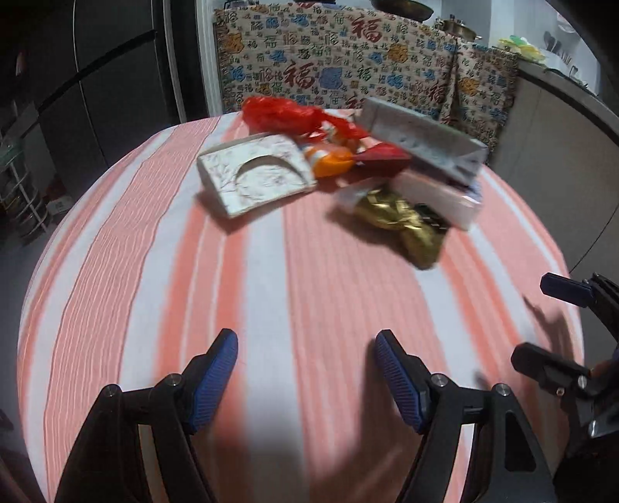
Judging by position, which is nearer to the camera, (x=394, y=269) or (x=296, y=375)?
(x=296, y=375)

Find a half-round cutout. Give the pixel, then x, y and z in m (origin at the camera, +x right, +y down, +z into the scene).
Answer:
[257, 176], at (-0.036, -0.070, 0.170)

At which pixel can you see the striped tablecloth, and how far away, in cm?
[155, 271], 14.7 cm

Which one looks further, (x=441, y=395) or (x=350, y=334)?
(x=350, y=334)

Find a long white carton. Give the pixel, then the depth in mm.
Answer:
[422,141], 151 mm

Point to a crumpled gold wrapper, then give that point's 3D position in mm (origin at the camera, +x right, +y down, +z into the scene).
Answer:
[402,228], at (65, -25, 146)

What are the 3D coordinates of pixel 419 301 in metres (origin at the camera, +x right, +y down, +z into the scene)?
(0.072, 0.022, 0.136)

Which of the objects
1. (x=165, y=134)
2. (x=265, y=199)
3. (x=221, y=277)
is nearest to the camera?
(x=221, y=277)

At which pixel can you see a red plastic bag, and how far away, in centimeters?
(279, 112), 17.0 centimeters

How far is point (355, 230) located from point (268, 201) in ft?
0.224

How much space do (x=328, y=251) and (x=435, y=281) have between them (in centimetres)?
7.7

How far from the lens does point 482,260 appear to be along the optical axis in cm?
15.7

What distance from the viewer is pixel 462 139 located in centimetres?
13.0

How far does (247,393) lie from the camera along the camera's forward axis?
0.339 feet

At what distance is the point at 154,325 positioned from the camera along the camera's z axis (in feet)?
0.401

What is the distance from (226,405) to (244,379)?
0.017 metres

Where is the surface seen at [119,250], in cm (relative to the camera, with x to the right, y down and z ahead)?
(-16.0, -1.4, 15.8)

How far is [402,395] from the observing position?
76 millimetres

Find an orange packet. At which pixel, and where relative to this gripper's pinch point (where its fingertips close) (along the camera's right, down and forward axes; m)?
[329, 161], offset (0.020, -0.120, 0.045)

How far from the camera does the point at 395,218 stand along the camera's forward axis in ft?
0.478

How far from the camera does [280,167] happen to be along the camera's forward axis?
0.178 metres

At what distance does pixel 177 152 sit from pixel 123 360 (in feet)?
0.894

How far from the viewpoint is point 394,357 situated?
9.0 centimetres
